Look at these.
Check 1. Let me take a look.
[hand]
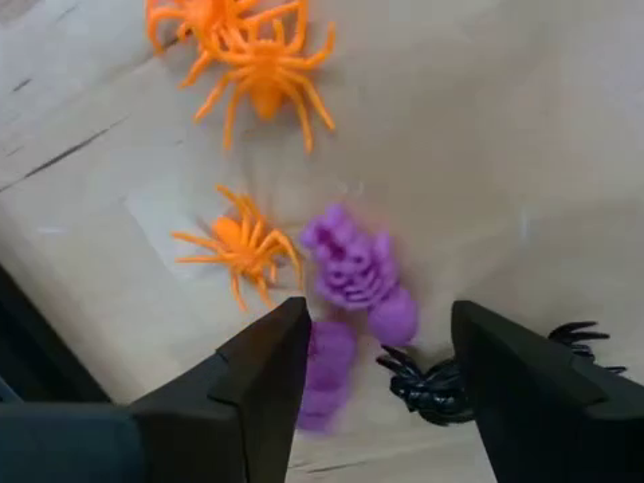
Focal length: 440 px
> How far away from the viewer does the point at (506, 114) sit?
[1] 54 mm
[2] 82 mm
[2] 82 mm
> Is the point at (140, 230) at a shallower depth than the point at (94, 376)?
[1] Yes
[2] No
[1] Yes
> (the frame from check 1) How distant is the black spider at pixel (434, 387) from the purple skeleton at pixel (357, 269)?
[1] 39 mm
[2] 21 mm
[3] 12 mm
[1] 39 mm
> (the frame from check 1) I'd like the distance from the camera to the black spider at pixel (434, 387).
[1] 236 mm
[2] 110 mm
[2] 110 mm
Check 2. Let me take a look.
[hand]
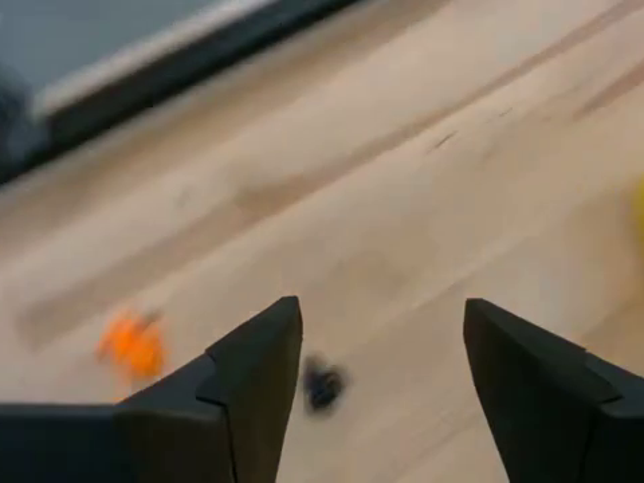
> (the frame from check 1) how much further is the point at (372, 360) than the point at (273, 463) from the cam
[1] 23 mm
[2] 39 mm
[2] 39 mm
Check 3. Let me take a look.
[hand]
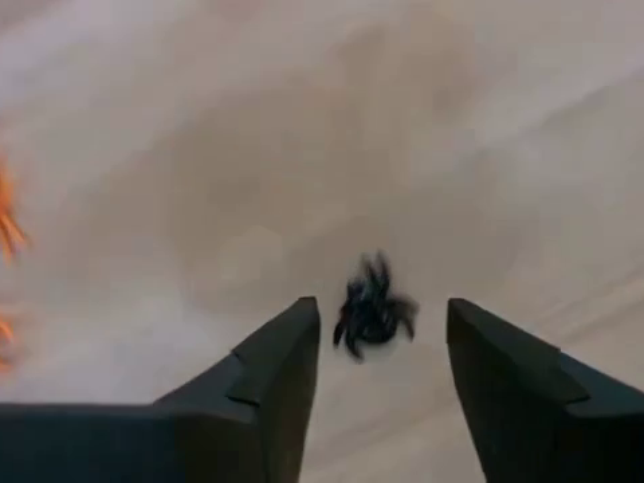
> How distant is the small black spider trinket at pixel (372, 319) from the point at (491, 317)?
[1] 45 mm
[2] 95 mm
[1] 45 mm
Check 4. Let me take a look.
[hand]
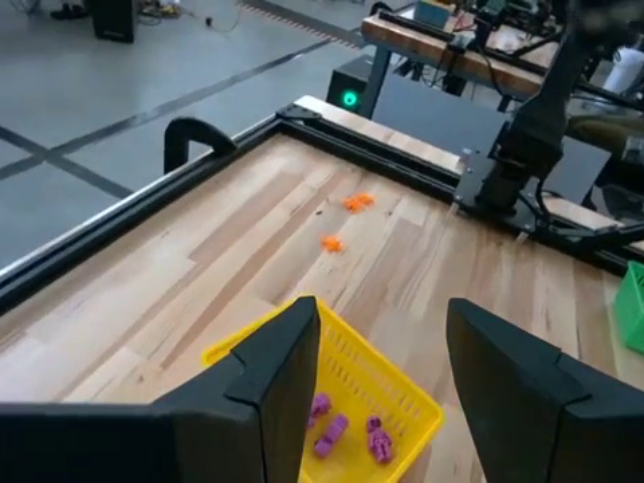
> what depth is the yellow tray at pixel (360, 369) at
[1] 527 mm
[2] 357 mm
[2] 357 mm
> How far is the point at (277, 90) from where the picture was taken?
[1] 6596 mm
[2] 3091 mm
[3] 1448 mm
[2] 3091 mm
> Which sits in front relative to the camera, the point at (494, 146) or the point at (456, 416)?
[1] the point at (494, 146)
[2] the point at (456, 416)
[2] the point at (456, 416)
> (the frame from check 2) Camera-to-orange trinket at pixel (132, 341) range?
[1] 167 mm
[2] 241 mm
[2] 241 mm
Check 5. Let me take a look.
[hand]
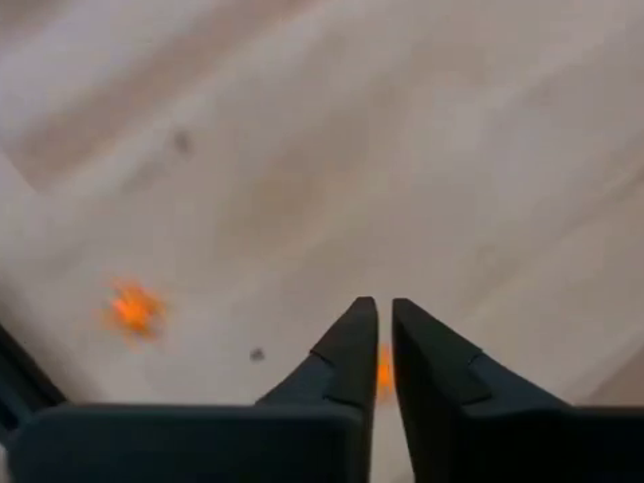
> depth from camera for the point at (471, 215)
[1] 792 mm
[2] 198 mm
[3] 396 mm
[2] 198 mm
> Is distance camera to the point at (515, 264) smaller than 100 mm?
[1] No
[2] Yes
[1] No
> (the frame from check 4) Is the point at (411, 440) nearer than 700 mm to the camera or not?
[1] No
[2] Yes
[2] Yes
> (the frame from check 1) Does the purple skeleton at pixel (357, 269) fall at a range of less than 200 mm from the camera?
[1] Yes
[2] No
[1] Yes
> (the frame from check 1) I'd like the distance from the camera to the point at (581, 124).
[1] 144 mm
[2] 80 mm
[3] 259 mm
[2] 80 mm
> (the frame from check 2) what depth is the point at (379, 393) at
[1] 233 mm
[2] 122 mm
[1] 233 mm
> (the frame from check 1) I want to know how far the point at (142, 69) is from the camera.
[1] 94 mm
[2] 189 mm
[1] 94 mm
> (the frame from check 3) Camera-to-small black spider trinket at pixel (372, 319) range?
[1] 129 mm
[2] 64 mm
[1] 129 mm
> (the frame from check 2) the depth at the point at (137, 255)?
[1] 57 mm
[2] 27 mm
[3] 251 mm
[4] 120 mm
[3] 251 mm
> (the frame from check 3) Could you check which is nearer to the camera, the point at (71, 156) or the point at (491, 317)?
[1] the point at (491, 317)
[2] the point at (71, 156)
[1] the point at (491, 317)
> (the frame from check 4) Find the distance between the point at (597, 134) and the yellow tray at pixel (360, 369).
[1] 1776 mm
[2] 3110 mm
[1] 1776 mm
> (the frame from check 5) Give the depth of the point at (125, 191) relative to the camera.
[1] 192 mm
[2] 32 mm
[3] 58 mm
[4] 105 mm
[1] 192 mm
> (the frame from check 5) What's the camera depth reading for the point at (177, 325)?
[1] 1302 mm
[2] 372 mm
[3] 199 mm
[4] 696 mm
[3] 199 mm
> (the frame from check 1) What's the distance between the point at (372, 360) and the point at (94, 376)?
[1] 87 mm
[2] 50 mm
[1] 87 mm
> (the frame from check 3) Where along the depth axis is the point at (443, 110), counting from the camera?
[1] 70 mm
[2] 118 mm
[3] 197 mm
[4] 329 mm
[2] 118 mm
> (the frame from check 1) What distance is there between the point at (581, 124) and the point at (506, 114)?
14 mm
